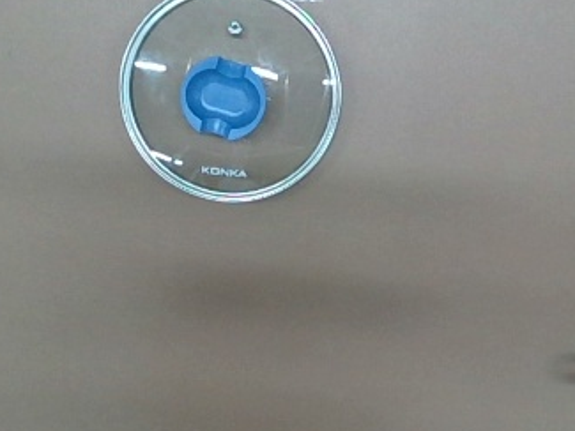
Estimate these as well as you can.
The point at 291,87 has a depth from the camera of 21.2 in.
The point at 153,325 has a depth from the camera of 23.3 in.
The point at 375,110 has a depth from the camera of 21.5 in.
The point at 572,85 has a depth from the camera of 21.2 in.
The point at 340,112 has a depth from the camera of 21.5 in.
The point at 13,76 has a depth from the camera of 21.5 in.
